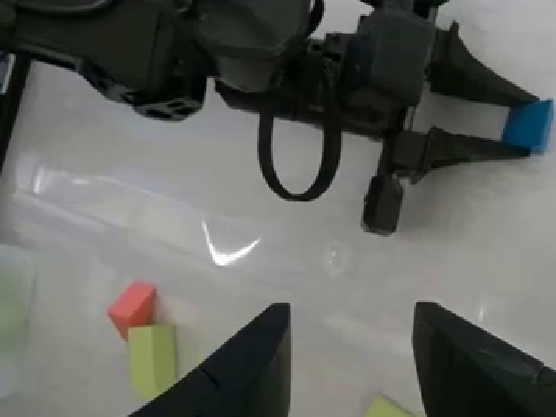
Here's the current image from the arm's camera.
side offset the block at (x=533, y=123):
right 13cm
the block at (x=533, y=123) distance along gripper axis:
24cm
